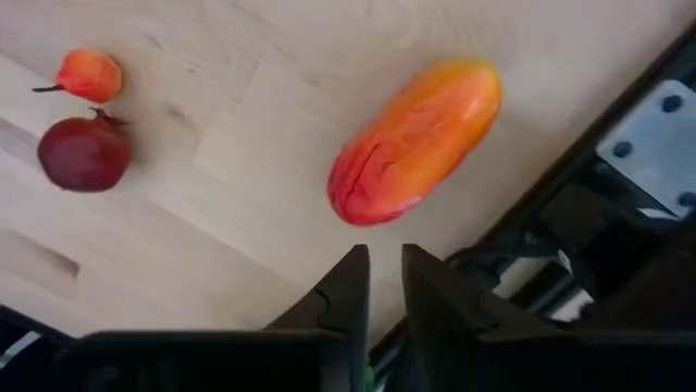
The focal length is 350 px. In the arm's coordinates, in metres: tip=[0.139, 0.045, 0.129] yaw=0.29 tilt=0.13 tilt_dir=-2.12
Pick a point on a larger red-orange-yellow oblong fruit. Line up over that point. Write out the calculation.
Larger red-orange-yellow oblong fruit: pixel (409, 148)
Going straight down, the gripper lands at: (385, 162)
Gap right in the picture ≈ 0.012 m
Gap up in the picture ≈ 0.007 m
Picture right, in the arm's axes = (cos(yaw), sin(yaw)) = (cos(0.29), sin(0.29)) = (0.958, 0.286)
Picture up, in the arm's axes = (-sin(yaw), cos(yaw)) = (-0.286, 0.958)
Move = gap right × picture right + gap up × picture up = 0.012 × (0.958, 0.286) + 0.007 × (-0.286, 0.958) = (0.009, 0.010) m
Target = tip + move = (0.139, 0.045) + (0.009, 0.010) = (0.148, 0.055) m
Distance to move = √(0.009² + 0.010²) = 0.013 m
Lined up before the move (within 0.02 m)? 0.013 < 0.02, so yes
